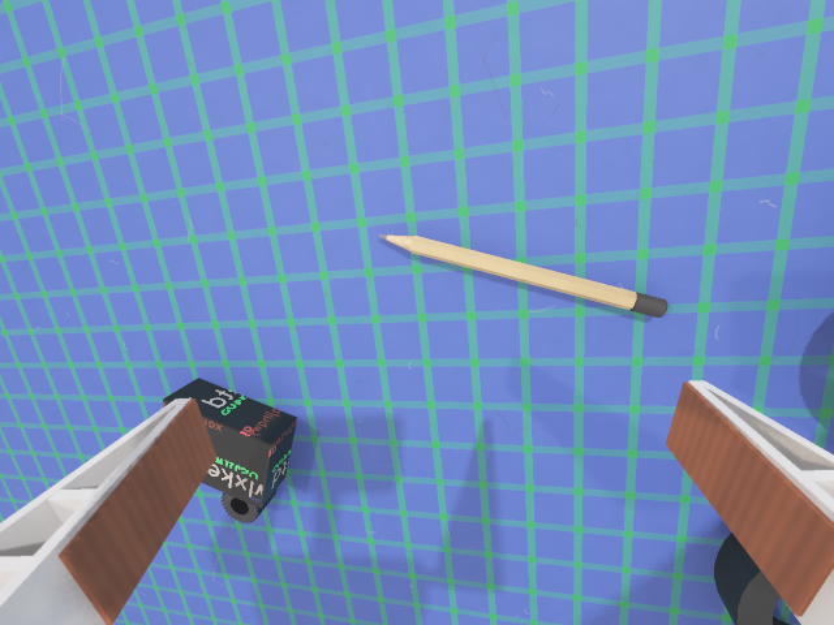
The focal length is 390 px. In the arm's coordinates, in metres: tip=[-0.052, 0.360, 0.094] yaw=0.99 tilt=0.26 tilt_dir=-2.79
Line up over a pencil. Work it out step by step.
Pencil: at (533, 275)
Going straight down, the gripper lands at: (477, 293)
Error right in the picture ≈ 0.027 m
Error up in the picture ≈ 0.012 m
Picture right, in the arm's axes = (cos(yaw), sin(yaw)) = (cos(0.99), sin(0.99)) = (0.549, 0.836)
Picture up, in the arm's axes = (-sin(yaw), cos(yaw)) = (-0.836, 0.549)
Move = error right * picture right + error up * picture up = 0.027 * (0.549, 0.836) + 0.012 * (-0.836, 0.549) = (0.005, 0.029) m
Target = tip + move = (-0.052, 0.360) + (0.005, 0.029) = (-0.047, 0.389) m
Length of the move = sqrt(0.005^2 + 0.029^2) = 0.029 m
Lined up before the move (within 0.02 m)? 0.029 >= 0.02, so no
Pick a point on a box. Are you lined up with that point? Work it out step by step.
Box: at (243, 440)
Going straight down, the gripper lands at: (477, 293)
Error right in the picture ≈ -0.133 m
Error up in the picture ≈ -0.083 m
Picture right, in the arm's axes = (cos(yaw), sin(yaw)) = (cos(0.99), sin(0.99)) = (0.549, 0.836)
Picture up, in the arm's axes = (-sin(yaw), cos(yaw)) = (-0.836, 0.549)
Move = error right * picture right + error up * picture up = -0.133 * (0.549, 0.836) + (-0.083) * (-0.836, 0.549) = (-0.004, -0.157) m
Target = tip + move = (-0.052, 0.360) + (-0.004, -0.157) = (-0.056, 0.203) m
Length of the move = sqrt((-0.004)^2 + (-0.157)^2) = 0.157 m
Lined up (within 0.02 m)? 0.157 >= 0.02, so no
